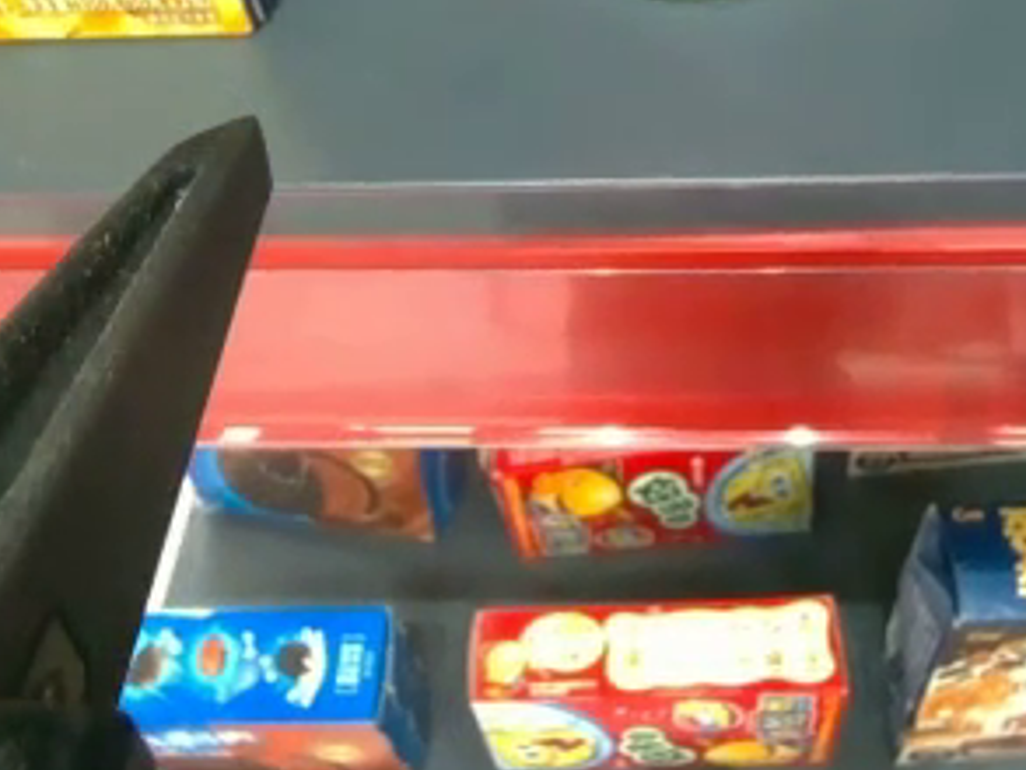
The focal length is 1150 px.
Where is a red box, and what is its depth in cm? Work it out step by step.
Position in the image: (660, 680)
Edges: (470, 692), (845, 679)
Size in pixels = √((845 − 470)² + (692 − 679)²) = 375 px
Real size ≈ 15.0 cm
Distance = focal length × real size / size in pixels = 1150 × 15.0 / 375 = 46.0 cm
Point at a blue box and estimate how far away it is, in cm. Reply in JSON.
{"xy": [271, 694], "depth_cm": 45.0}
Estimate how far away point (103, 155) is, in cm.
21.5
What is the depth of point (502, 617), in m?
0.474
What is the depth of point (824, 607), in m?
0.471
